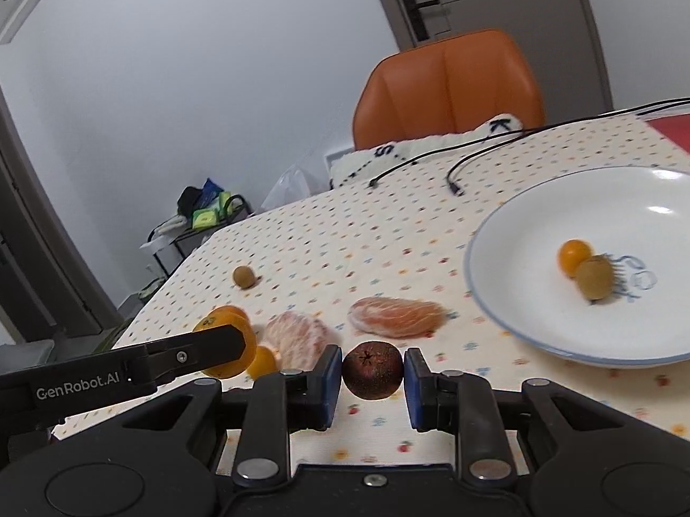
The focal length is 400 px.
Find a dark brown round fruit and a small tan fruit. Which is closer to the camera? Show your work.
Dark brown round fruit: at (374, 363), depth ≈ 12.4 cm
Small tan fruit: at (595, 275), depth ≈ 21.2 cm
Depths: 12.4 < 21.2
Closer: dark brown round fruit
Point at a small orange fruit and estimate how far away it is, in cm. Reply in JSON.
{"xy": [575, 253], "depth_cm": 23.4}
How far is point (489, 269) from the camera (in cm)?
25.2
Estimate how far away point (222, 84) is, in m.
1.71
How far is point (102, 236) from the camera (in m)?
2.33
